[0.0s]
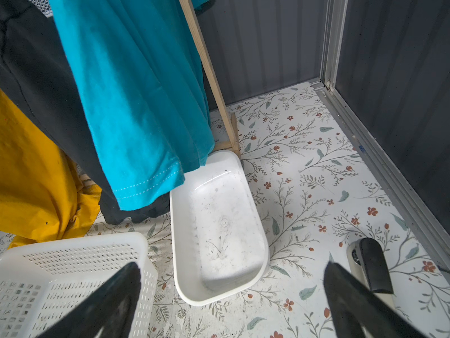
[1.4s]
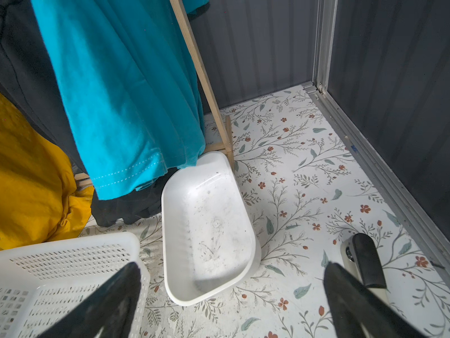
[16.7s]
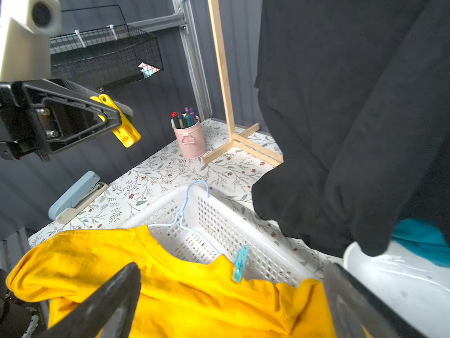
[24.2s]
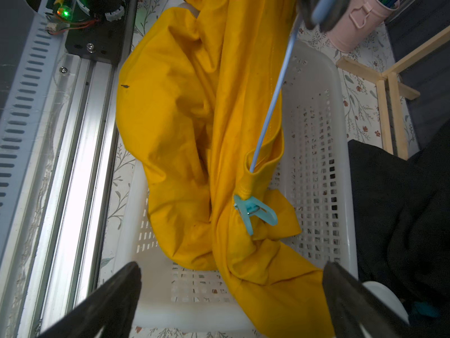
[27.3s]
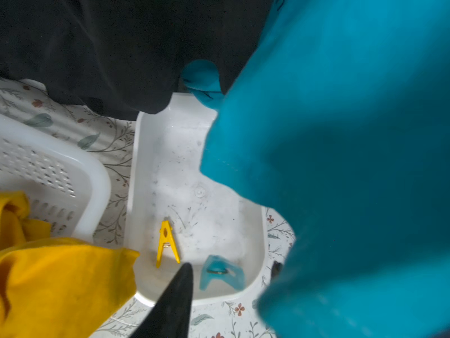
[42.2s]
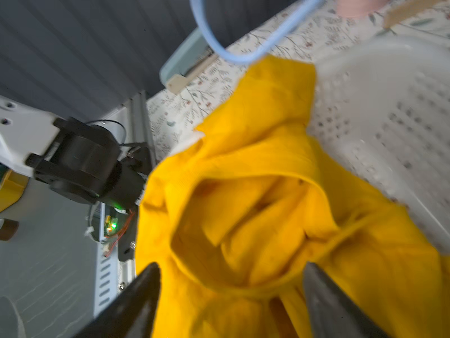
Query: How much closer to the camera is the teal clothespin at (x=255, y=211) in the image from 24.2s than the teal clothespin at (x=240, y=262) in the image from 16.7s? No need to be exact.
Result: 126 millimeters.
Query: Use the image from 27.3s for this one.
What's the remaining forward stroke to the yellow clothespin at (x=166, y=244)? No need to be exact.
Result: Approximately 127 millimeters.
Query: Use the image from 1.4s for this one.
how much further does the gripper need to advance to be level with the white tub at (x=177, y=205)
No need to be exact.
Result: Approximately 296 millimeters.
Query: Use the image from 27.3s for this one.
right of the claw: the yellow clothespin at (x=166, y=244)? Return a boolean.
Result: False
